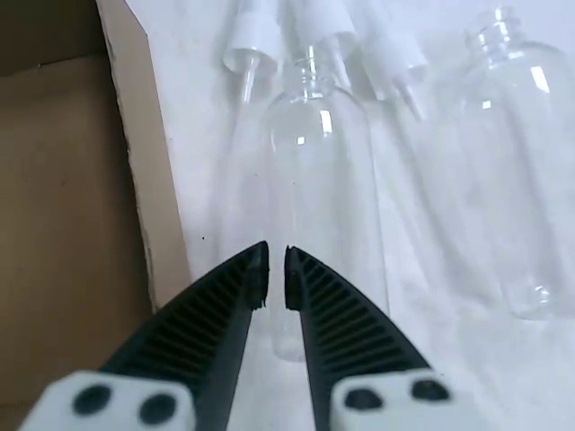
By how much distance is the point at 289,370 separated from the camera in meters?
0.168

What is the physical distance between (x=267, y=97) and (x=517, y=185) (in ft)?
0.379

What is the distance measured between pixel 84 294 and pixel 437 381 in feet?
0.514

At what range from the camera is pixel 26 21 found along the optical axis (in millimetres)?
166

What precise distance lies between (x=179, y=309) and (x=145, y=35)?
14.1cm

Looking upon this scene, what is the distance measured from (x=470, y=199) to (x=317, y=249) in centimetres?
6.9

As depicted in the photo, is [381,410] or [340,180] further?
[340,180]

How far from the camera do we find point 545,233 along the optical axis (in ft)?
0.553

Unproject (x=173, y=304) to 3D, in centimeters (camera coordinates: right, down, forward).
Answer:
(-3.1, 2.3, 10.4)

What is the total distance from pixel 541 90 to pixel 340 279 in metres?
0.133

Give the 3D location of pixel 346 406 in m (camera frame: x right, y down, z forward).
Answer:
(0.009, 0.034, 0.073)

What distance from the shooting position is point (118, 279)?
179 millimetres

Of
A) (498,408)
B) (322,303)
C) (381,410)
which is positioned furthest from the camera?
(498,408)

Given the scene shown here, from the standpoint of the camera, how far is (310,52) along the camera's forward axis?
18.2 cm

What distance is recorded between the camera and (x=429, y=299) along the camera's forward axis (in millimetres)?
169

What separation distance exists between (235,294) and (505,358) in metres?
0.118

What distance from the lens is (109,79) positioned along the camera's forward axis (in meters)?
0.193

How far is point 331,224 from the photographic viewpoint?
0.574 ft

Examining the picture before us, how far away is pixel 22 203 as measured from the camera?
0.188m

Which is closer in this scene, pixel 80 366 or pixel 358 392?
pixel 358 392

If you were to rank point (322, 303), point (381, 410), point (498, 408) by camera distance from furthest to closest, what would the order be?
point (498, 408) → point (322, 303) → point (381, 410)

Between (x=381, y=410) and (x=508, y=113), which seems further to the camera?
(x=508, y=113)

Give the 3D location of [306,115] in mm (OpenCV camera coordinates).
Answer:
(5, -45, 181)
